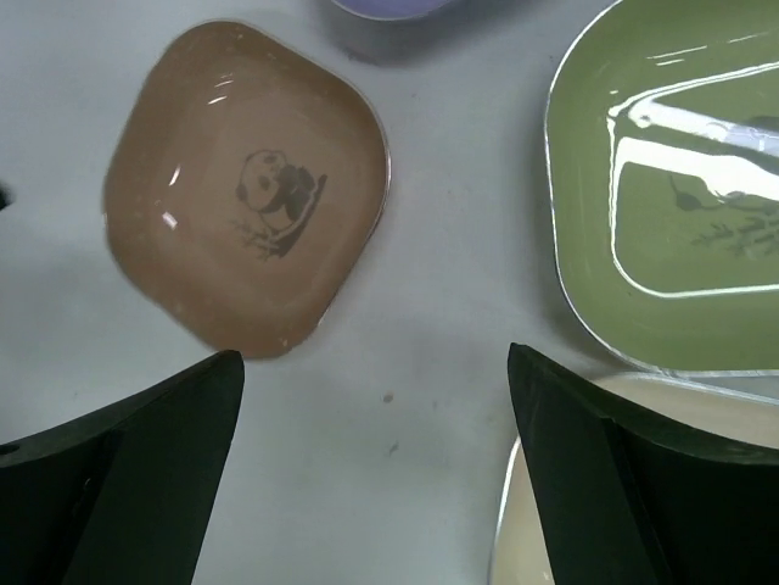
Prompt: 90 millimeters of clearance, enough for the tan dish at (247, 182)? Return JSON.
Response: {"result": false}

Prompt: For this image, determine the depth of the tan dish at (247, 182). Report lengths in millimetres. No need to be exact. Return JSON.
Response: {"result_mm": 261}

